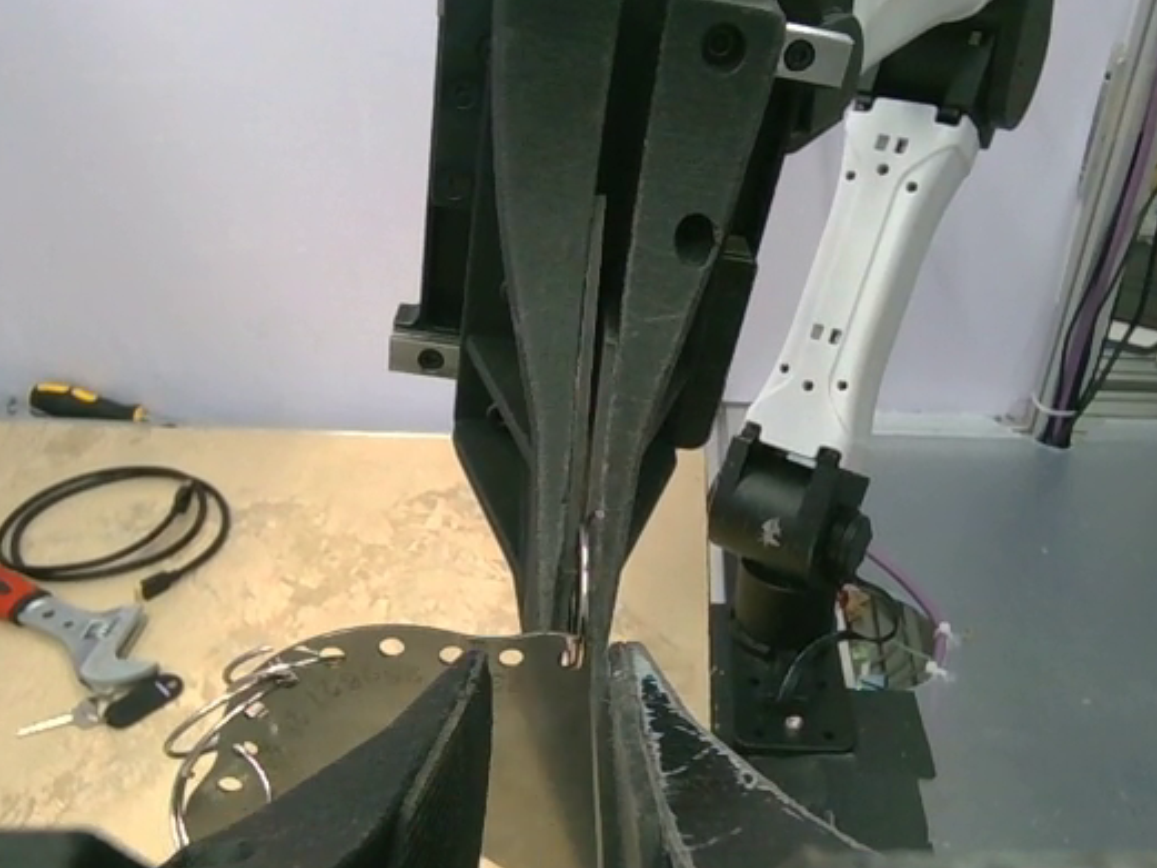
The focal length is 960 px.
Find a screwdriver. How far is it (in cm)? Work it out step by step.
Position in the image: (69, 402)
Endpoints: (29, 396), (142, 407)
Size in pixels = sqrt((142 - 29)**2 + (407 - 396)**2) = 114 px
Physical size ~ 10.3 cm
Depth = focal length * physical size / size in pixels = 960 * 10.3 / 114 = 86.7 cm
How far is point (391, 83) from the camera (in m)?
0.717
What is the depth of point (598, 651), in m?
0.156
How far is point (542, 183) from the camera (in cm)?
16.6
